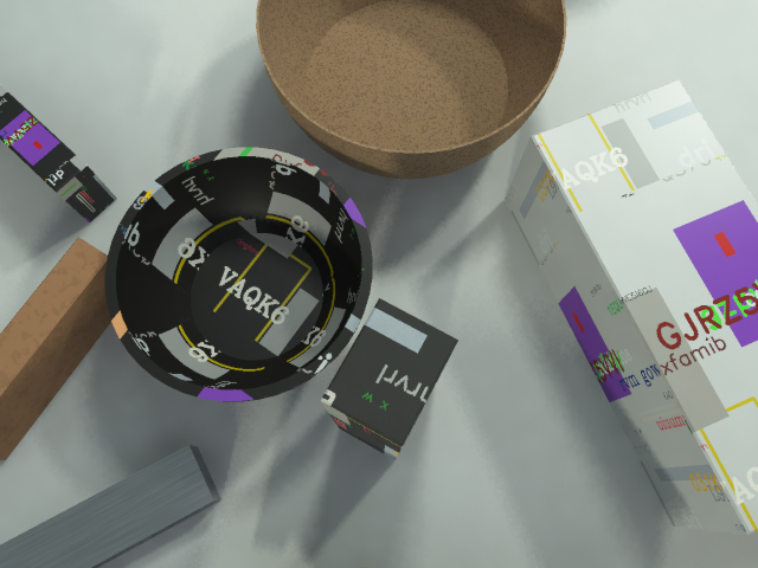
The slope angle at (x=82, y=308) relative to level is 90°.
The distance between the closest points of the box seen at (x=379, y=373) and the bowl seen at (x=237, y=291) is 0.9 centimetres.
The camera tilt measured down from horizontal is 73°.
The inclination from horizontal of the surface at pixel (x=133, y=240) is 80°.
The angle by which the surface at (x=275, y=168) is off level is 80°.
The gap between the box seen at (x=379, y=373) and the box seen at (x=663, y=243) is 6.7 centimetres.
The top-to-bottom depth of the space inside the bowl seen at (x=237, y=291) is 3.9 centimetres.
